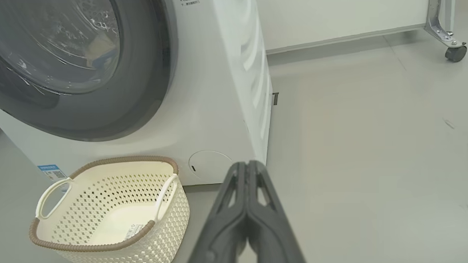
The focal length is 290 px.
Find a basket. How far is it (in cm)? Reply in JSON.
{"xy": [114, 226], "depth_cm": 68.0}
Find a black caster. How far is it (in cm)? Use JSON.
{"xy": [457, 52], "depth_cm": 90.8}
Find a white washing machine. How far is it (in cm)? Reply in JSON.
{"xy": [167, 86], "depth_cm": 46.9}
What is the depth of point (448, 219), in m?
0.52
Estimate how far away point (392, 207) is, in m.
0.56
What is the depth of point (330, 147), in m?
0.73
